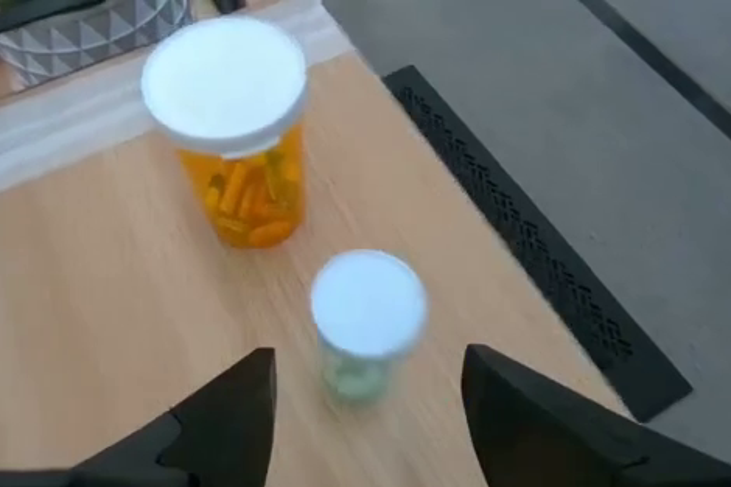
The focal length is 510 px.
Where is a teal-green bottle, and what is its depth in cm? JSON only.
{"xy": [363, 330], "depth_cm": 10.9}
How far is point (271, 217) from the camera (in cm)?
17.0
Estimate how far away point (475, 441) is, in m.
0.10
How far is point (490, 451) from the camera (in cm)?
9.1
